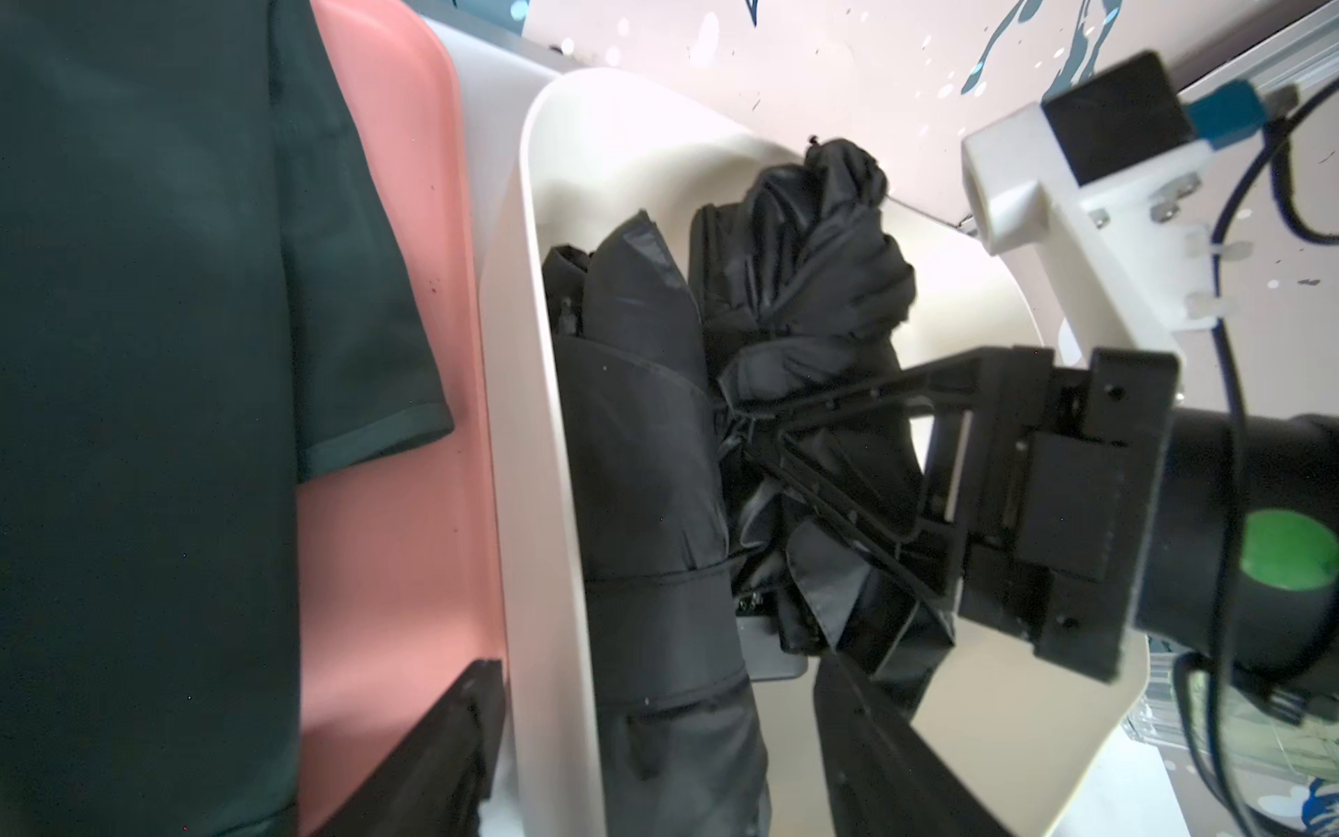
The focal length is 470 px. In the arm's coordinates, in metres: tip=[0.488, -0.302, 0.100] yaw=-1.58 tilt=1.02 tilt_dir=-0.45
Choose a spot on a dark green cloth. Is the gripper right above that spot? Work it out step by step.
Dark green cloth: pixel (216, 358)
Going straight down, the gripper lands at: (614, 668)
Gap right in the image ≈ -0.096 m
Gap up in the image ≈ 0.069 m
Image right, in the arm's axes = (cos(yaw), sin(yaw)) = (cos(-1.58), sin(-1.58)) = (-0.009, -1.000)
Image up, in the arm's axes = (-sin(yaw), cos(yaw)) = (1.000, -0.009)
Move = gap right * image right + gap up * image up = -0.096 * (-0.009, -1.000) + 0.069 * (1.000, -0.009) = (0.070, 0.095) m
New position = tip + move = (0.488, -0.302) + (0.070, 0.095) = (0.558, -0.207) m
Distance to move = sqrt(0.070^2 + 0.095^2) = 0.118 m
Lined up (within 0.02 m)? 0.118 >= 0.02, so no
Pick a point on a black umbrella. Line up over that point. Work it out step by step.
Black umbrella: pixel (681, 736)
Going straight down, the gripper lands at: (614, 668)
Gap right in the image ≈ 0.018 m
Gap up in the image ≈ -0.014 m
Image right, in the arm's axes = (cos(yaw), sin(yaw)) = (cos(-1.58), sin(-1.58)) = (-0.009, -1.000)
Image up, in the arm's axes = (-sin(yaw), cos(yaw)) = (1.000, -0.009)
Move = gap right * image right + gap up * image up = 0.018 * (-0.009, -1.000) + (-0.014) * (1.000, -0.009) = (-0.014, -0.018) m
New position = tip + move = (0.488, -0.302) + (-0.014, -0.018) = (0.474, -0.320) m
Distance to move = sqrt((-0.014)^2 + (-0.018)^2) = 0.023 m
Already lined up (within 0.02 m)? 0.023 >= 0.02, so no
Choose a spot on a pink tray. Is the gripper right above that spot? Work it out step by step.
Pink tray: pixel (397, 521)
Going straight down, the gripper lands at: (614, 668)
Gap right in the image ≈ -0.045 m
Gap up in the image ≈ 0.037 m
Image right, in the arm's axes = (cos(yaw), sin(yaw)) = (cos(-1.58), sin(-1.58)) = (-0.009, -1.000)
Image up, in the arm's axes = (-sin(yaw), cos(yaw)) = (1.000, -0.009)
Move = gap right * image right + gap up * image up = -0.045 * (-0.009, -1.000) + 0.037 * (1.000, -0.009) = (0.037, 0.045) m
New position = tip + move = (0.488, -0.302) + (0.037, 0.045) = (0.525, -0.257) m
Distance to move = sqrt(0.037^2 + 0.045^2) = 0.058 m
Lined up (within 0.02 m)? 0.058 >= 0.02, so no
